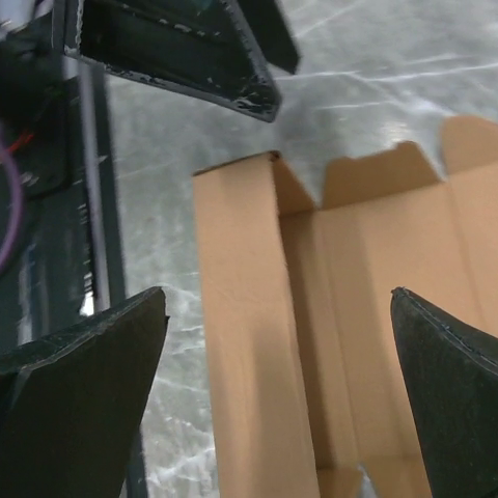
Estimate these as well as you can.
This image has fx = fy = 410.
Fingertips to the box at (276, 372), what's the distance? A rough figure will do.
=> About 0.06 m from the box.
